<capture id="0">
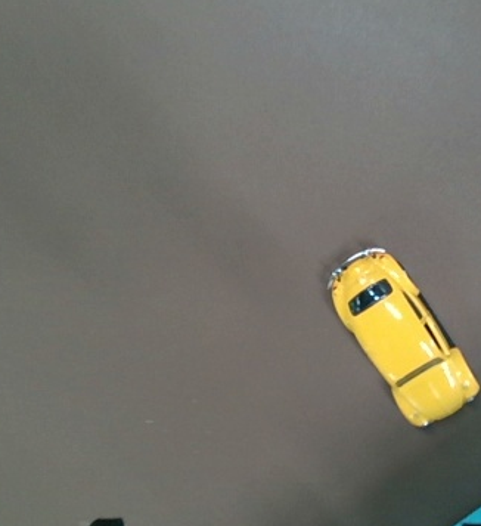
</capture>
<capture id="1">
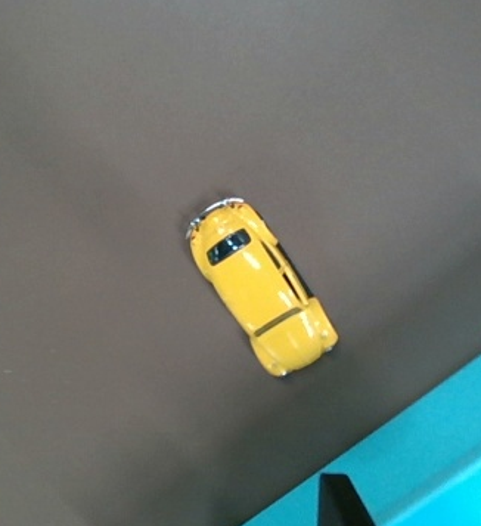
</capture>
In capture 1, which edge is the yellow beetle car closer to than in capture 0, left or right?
left
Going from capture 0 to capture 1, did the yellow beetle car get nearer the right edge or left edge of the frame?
left edge
